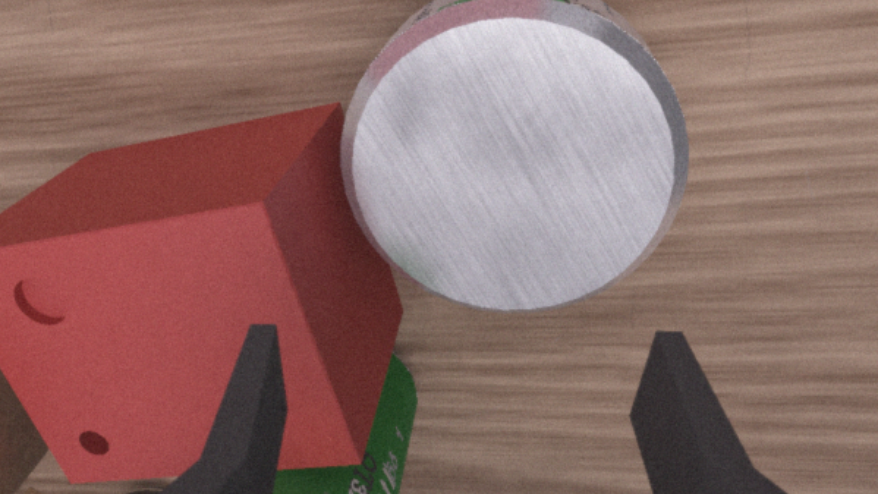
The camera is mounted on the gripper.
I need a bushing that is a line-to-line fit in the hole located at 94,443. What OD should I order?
roughly 0.3 inches

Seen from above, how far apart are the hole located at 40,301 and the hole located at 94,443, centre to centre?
roughly 1.8 inches

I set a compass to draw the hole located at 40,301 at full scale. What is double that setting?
roughly 0.5 inches

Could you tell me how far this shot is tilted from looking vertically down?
roughly 31 deg

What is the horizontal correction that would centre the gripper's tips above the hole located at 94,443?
roughly 4.6 inches

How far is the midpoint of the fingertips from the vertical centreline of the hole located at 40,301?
roughly 4.1 inches

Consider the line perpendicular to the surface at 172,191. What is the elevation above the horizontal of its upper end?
roughly 0 deg

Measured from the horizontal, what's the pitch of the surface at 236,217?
roughly 1 deg

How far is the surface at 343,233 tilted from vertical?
roughly 0 deg

